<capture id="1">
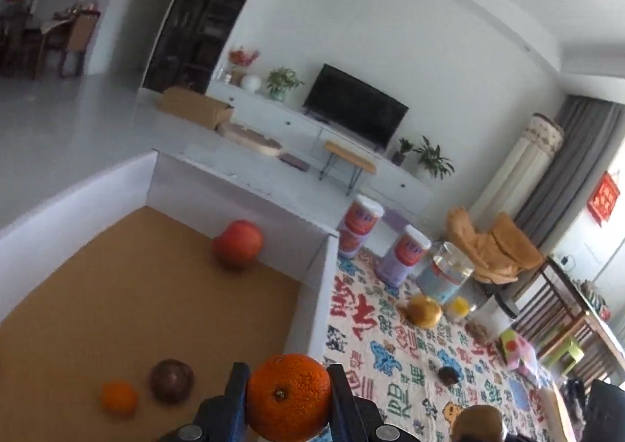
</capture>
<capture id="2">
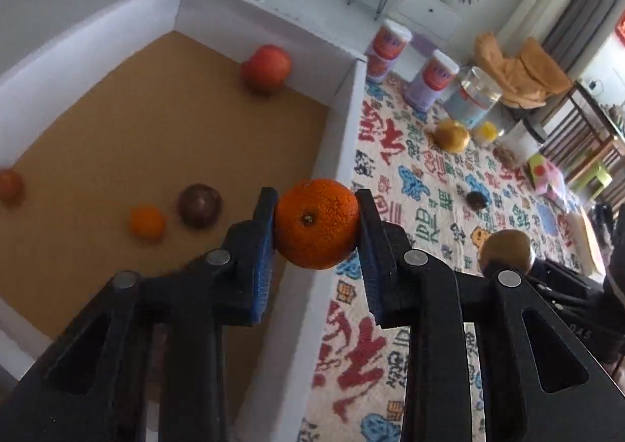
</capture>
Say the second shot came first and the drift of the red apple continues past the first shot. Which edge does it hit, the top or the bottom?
the bottom
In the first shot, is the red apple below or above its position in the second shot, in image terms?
below
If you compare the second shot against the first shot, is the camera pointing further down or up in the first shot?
up
